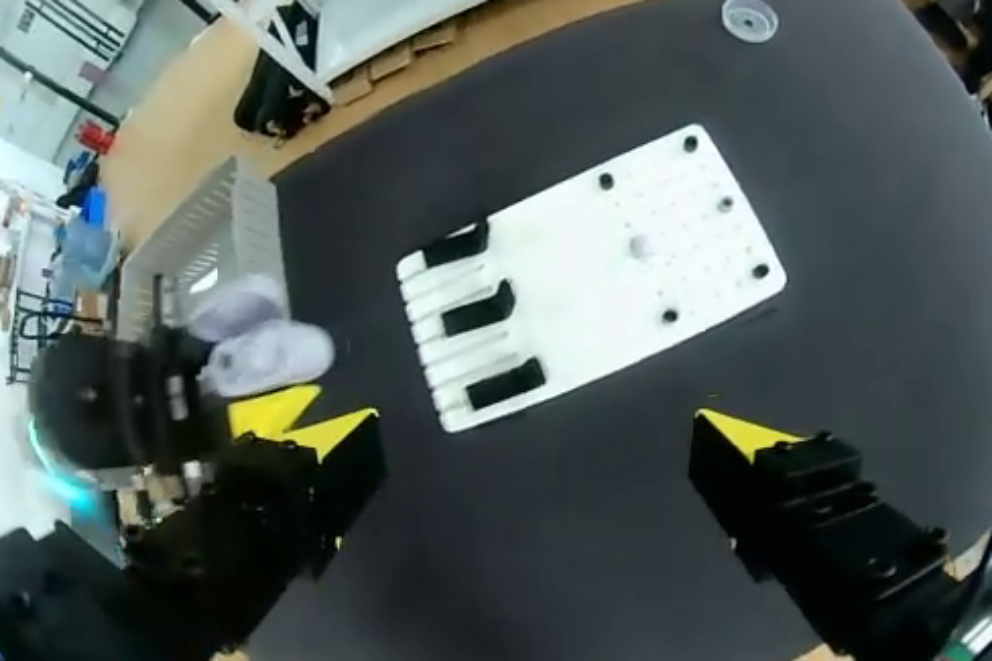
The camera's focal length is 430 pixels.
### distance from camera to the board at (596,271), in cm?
about 33.6 cm

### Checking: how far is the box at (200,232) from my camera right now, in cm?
about 44.3 cm

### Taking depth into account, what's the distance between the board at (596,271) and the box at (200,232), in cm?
about 52.8 cm

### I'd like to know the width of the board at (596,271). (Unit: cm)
about 15.9 cm

